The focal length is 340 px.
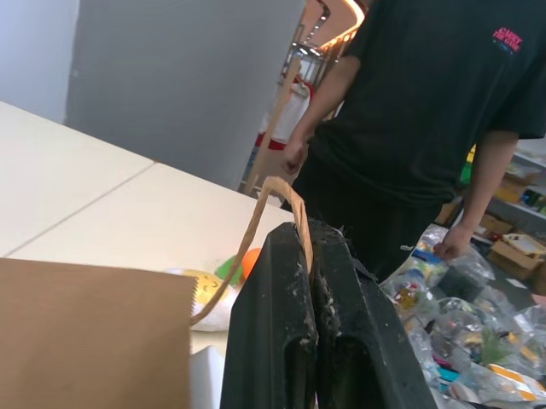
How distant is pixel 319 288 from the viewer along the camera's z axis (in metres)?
0.07

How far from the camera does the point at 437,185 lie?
2.899 feet

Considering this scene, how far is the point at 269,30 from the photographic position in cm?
85.3

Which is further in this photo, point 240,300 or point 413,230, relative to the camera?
point 413,230

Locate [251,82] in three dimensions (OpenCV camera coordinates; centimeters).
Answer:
(-6.1, -33.5, 89.4)

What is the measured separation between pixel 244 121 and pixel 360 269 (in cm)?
90.5

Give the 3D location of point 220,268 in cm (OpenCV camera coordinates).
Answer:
(-6.5, 7.6, 41.1)

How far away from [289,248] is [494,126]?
101.3 centimetres

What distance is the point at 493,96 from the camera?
0.82 metres

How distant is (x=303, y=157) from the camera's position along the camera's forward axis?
1.02 m

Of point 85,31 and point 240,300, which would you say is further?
point 85,31

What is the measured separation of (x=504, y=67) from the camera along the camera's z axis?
0.78m

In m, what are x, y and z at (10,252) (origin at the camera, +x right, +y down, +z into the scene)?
(-0.258, 0.044, 0.323)

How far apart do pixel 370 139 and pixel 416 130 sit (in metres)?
0.11

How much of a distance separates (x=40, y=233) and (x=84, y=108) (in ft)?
2.00

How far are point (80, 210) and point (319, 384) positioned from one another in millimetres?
444

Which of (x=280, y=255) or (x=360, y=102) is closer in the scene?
(x=280, y=255)

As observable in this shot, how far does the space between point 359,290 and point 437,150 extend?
0.90 metres

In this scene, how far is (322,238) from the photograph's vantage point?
0.08 metres

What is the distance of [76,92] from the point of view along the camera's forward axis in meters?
0.83

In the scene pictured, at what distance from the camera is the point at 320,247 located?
7.4cm
